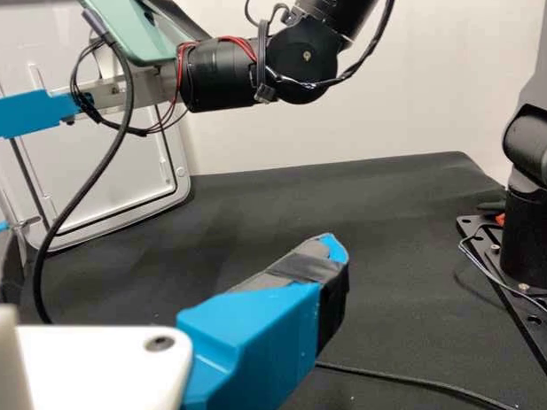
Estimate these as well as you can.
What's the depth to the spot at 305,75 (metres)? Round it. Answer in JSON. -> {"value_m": 0.31}
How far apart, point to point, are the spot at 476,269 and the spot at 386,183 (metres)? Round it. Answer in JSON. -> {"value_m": 0.27}
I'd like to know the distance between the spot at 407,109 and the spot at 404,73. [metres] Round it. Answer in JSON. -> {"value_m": 0.06}
